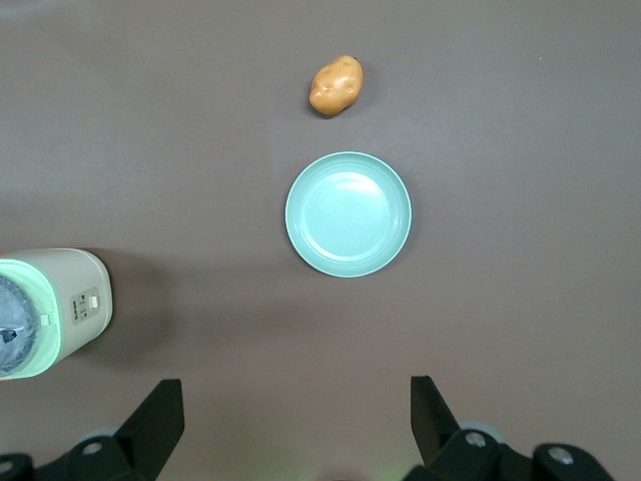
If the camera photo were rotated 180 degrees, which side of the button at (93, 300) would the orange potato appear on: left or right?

Left

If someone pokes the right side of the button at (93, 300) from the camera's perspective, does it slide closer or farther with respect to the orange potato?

Farther

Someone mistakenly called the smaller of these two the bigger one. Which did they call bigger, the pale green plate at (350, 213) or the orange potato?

The orange potato

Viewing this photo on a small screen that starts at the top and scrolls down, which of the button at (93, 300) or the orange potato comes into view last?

The button

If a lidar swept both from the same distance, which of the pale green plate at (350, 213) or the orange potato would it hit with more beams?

The pale green plate

